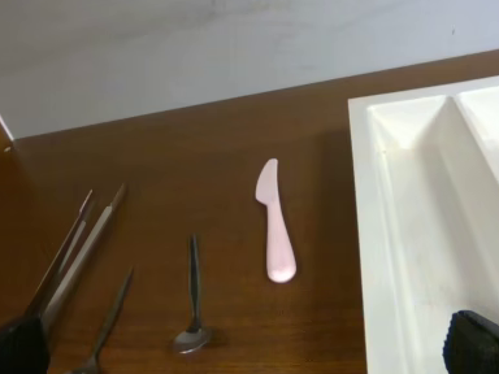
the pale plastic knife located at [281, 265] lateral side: right
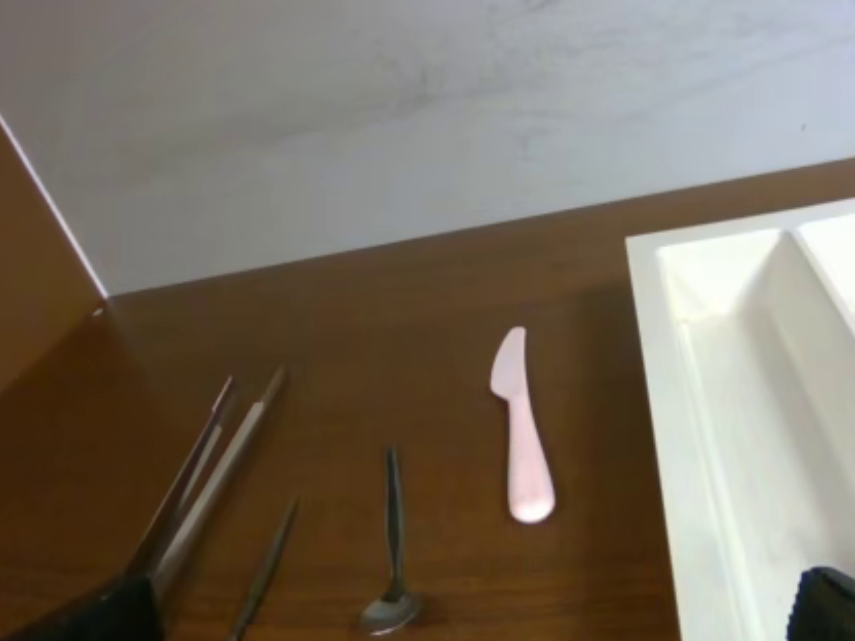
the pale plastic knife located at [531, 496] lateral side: right
